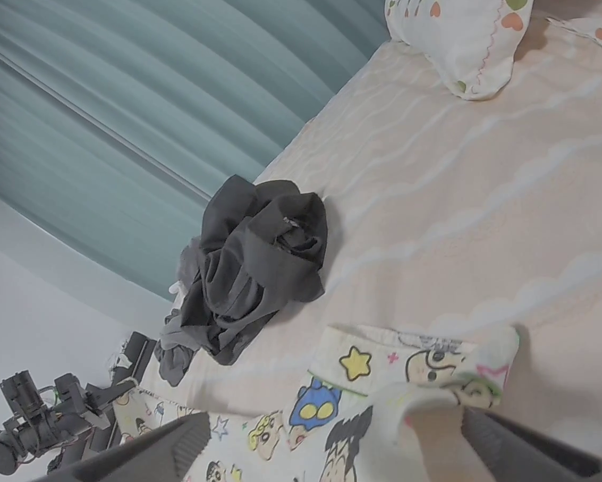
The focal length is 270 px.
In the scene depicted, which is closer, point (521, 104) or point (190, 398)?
point (521, 104)

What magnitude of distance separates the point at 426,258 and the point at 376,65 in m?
0.66

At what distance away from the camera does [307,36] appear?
1.05 meters

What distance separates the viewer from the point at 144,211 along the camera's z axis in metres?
1.89

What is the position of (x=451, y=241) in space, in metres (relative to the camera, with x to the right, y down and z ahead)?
(0.107, -0.002, 0.180)

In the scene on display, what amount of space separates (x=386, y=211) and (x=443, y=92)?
19.3cm

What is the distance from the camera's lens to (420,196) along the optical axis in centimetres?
23.5

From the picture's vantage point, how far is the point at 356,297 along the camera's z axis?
0.751ft

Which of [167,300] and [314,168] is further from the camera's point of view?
[167,300]

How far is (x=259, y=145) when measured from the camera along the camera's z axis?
1.44 m

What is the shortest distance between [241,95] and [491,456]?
1.48 meters

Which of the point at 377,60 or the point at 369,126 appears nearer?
the point at 369,126

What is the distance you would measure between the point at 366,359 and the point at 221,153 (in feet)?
5.03

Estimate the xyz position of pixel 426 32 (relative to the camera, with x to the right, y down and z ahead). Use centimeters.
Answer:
(16.6, -29.9, 31.8)

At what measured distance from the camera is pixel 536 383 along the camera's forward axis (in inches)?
3.48

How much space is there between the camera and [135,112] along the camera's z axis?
1.38 metres

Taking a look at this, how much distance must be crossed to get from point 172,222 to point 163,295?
3.607 feet

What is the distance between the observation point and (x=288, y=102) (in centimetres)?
126.7

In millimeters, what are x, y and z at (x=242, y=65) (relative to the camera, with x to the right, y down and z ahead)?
(-281, -811, 1173)

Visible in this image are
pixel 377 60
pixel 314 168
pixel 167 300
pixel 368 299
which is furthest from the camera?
pixel 167 300

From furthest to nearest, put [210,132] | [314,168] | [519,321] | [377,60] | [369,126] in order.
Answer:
1. [210,132]
2. [377,60]
3. [314,168]
4. [369,126]
5. [519,321]

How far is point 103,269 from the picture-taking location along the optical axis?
2471 millimetres

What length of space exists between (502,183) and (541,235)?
0.06 metres
